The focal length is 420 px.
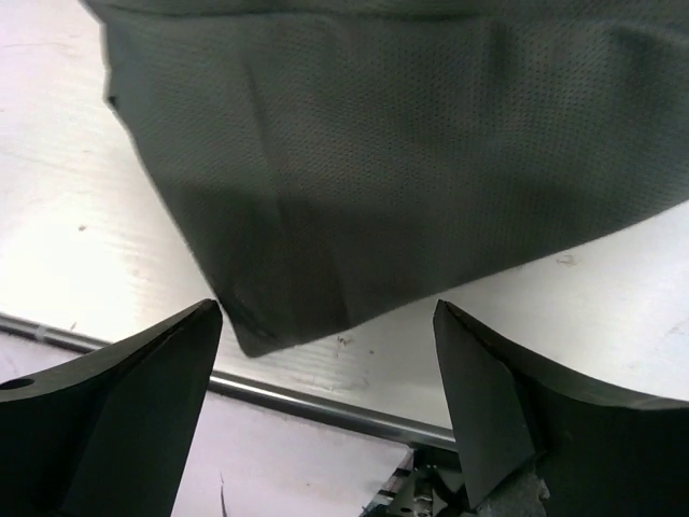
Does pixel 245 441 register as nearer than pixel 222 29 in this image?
No

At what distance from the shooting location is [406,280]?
146 mm

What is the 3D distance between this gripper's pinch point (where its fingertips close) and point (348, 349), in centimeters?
3.2

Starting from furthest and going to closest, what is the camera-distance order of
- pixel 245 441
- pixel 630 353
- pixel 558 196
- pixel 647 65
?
1. pixel 245 441
2. pixel 630 353
3. pixel 558 196
4. pixel 647 65

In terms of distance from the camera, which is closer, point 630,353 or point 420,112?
point 420,112

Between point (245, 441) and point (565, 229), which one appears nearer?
point (565, 229)

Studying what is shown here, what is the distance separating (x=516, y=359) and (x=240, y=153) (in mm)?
95

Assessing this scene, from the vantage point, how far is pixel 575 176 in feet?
0.375

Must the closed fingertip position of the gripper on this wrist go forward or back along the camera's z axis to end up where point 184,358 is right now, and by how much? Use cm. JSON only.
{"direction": "back", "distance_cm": 3.5}

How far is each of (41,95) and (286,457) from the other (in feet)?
0.649

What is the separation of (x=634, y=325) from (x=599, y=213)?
0.170 ft

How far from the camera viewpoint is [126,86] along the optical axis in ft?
0.391

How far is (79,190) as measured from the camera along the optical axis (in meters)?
0.144

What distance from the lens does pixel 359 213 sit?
0.437ft

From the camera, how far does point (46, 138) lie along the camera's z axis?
13.4 cm

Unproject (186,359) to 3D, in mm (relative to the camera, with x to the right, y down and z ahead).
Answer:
(-44, 26, 116)

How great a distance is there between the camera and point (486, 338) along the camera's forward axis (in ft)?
0.350

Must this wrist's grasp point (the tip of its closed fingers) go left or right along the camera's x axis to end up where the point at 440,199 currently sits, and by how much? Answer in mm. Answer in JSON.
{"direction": "right", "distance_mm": 35}

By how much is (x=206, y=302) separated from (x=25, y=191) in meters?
0.077

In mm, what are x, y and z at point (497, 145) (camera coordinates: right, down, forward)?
(41, -32, 113)

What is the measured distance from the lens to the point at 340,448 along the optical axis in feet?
0.714

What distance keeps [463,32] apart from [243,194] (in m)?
0.078

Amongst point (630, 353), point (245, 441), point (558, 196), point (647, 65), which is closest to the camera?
point (647, 65)

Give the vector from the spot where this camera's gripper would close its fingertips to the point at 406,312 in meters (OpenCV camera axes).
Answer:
(0.029, 0.001, 0.008)

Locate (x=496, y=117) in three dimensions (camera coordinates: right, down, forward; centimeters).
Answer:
(3.9, -3.8, 10.8)

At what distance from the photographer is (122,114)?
125mm
